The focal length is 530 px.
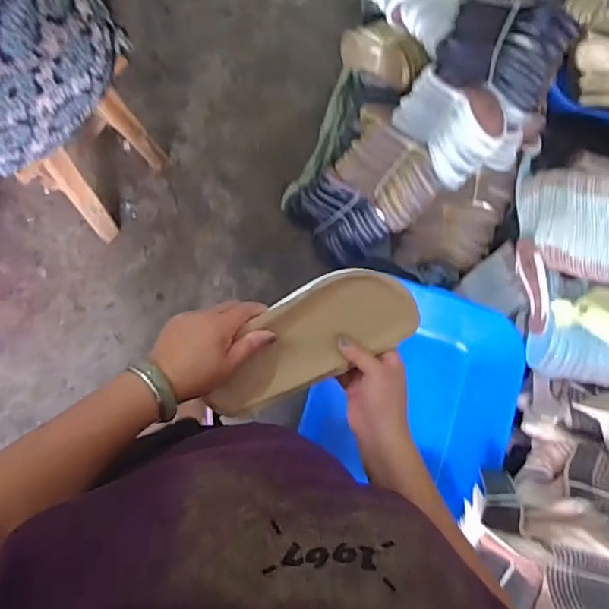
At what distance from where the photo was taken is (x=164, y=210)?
1.491m

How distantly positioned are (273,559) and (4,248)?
1.424 m

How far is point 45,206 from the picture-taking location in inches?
57.11

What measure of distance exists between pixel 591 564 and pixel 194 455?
47.15 inches

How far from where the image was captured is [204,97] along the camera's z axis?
5.075 feet

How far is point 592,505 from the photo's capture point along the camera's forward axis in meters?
1.227

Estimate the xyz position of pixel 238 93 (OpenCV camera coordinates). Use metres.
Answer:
(-0.191, -0.613, 1.547)

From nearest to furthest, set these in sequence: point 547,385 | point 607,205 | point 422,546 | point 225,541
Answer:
point 225,541 < point 422,546 < point 607,205 < point 547,385

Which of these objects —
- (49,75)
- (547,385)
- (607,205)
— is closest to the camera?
(49,75)

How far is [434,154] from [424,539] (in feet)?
3.648

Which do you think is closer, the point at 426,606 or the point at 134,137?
the point at 426,606

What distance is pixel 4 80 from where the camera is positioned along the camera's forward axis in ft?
2.375

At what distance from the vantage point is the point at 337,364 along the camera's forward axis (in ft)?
1.932

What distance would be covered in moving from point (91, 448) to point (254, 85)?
4.392ft

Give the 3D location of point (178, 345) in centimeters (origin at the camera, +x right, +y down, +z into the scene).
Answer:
(-12.0, 4.0, 51.1)

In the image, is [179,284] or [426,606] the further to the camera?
[179,284]

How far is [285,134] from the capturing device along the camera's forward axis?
1.615 meters

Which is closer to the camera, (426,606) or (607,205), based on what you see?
(426,606)

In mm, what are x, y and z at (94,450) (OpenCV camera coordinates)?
(-178, 124, 451)

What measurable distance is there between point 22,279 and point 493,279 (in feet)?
4.195

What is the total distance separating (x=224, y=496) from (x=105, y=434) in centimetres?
21.5

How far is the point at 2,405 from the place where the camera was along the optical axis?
135.5cm

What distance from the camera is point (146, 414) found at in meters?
0.486
